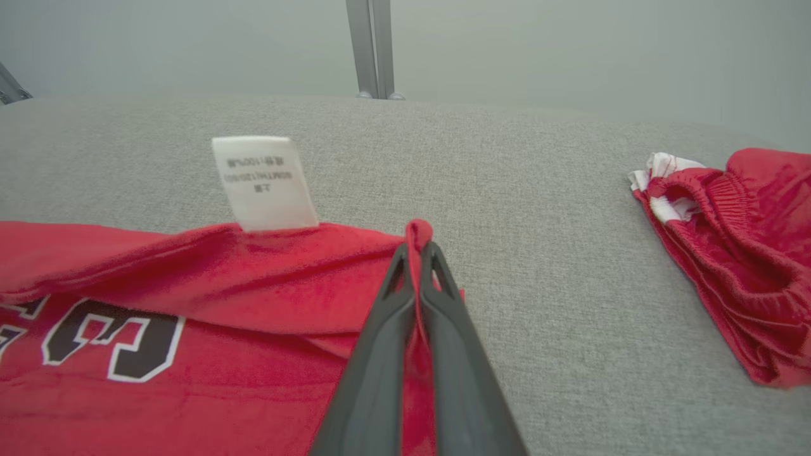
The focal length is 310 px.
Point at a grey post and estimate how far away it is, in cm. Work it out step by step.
Pixel: (373, 47)
Opposite edges: (353, 52), (392, 47)
Size in pixels = √((392 − 353)² + (52 − 47)²) = 39 px
Real size ≈ 7.8 cm
Distance = focal length × real size ÷ size in pixels = 310 × 7.8 ÷ 39 = 62.0 cm
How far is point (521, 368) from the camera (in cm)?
14.8
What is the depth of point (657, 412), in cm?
13.5
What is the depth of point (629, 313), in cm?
16.5
